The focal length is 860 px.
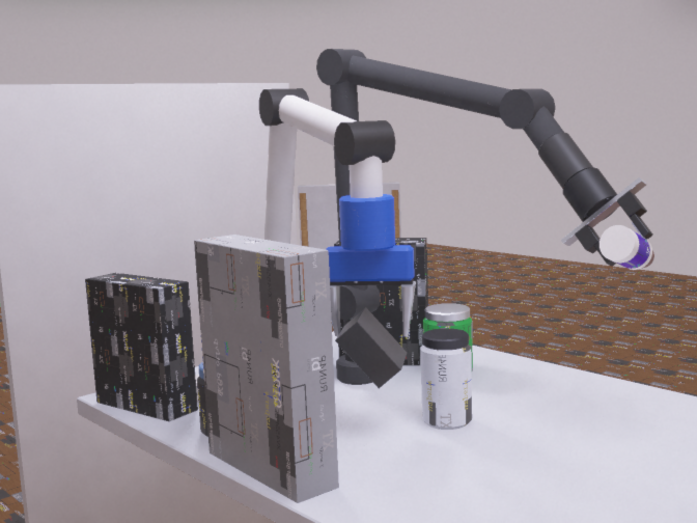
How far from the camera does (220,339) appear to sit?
1.063m

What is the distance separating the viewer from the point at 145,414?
1285 millimetres

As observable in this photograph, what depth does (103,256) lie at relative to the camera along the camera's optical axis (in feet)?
5.464

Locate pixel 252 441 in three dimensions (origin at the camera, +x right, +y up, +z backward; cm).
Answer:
(-11.5, -21.6, -103.4)

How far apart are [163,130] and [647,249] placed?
3.366ft

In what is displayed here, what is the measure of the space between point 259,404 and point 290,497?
4.43 inches

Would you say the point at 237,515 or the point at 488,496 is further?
the point at 237,515

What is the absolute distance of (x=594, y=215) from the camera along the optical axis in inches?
43.13

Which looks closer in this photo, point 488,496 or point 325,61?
point 488,496

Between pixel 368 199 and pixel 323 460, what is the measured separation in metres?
0.328

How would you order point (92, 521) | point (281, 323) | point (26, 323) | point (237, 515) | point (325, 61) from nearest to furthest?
point (281, 323), point (325, 61), point (26, 323), point (92, 521), point (237, 515)

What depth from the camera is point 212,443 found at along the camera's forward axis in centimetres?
112.0

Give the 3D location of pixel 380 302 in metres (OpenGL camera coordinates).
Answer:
(0.054, -0.070, -1.464)

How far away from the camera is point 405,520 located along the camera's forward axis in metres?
0.921

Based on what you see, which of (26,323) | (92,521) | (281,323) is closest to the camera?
(281,323)

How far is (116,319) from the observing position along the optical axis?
1290 mm

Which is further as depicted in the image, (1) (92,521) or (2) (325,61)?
(1) (92,521)

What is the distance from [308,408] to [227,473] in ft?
0.566

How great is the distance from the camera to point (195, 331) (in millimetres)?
1818

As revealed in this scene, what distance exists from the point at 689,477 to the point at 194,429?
65.8 centimetres

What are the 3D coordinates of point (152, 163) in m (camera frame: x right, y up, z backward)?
(-0.388, 0.194, -1.714)

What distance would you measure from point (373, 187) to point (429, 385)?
0.284 metres

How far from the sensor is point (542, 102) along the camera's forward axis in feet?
3.862
